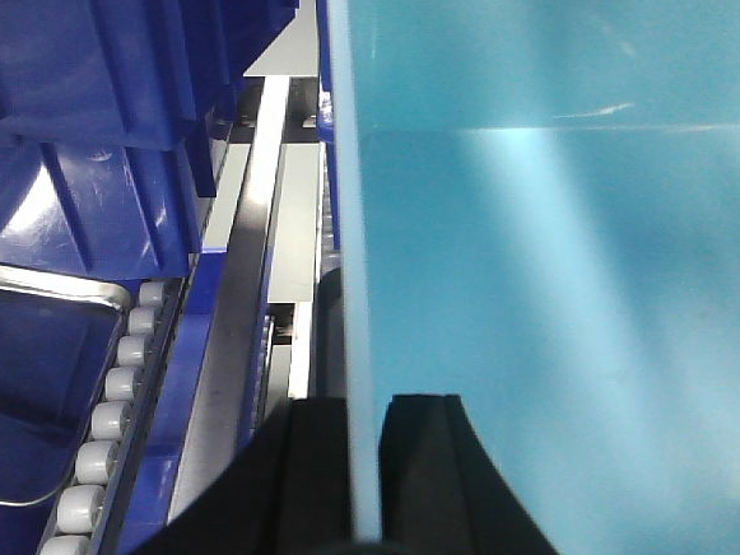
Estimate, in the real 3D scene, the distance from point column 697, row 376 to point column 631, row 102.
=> 9.5 cm
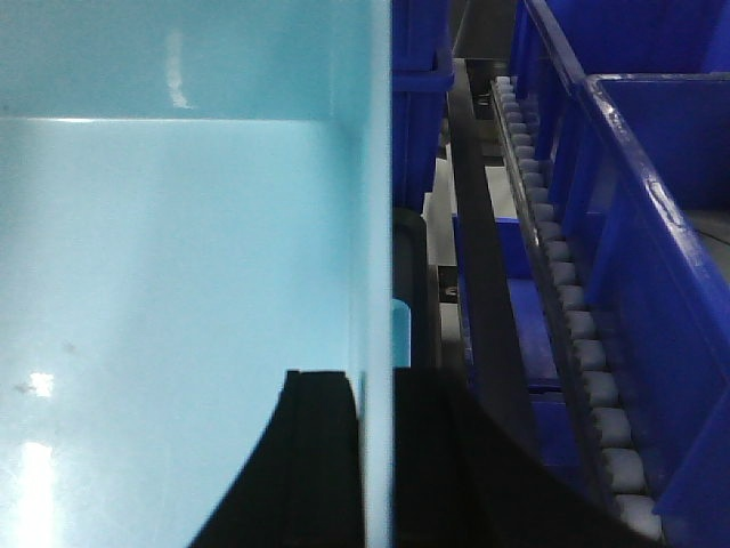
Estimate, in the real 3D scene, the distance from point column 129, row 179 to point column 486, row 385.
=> 37.0 cm
